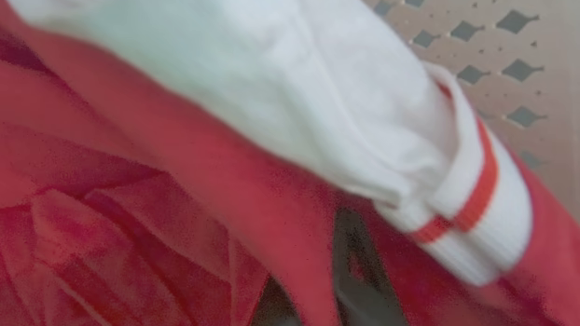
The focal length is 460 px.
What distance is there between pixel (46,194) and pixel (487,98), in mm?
126 mm

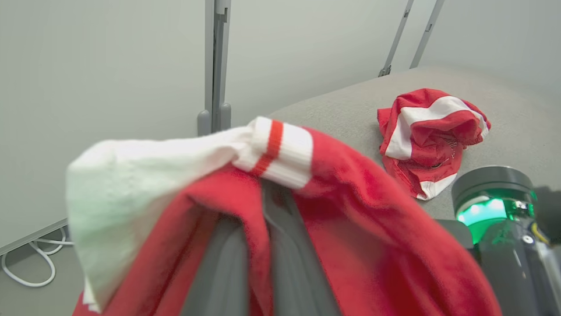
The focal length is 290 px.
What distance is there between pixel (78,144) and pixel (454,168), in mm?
703 mm

